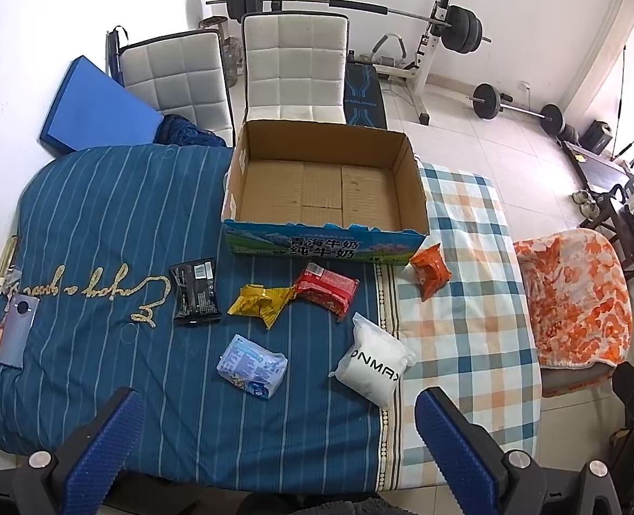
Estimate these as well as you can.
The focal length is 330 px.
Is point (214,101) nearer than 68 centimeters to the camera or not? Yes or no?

no

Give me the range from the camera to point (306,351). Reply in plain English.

The depth of point (306,351) is 51.1 centimeters.

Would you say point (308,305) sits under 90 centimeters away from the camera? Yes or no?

yes

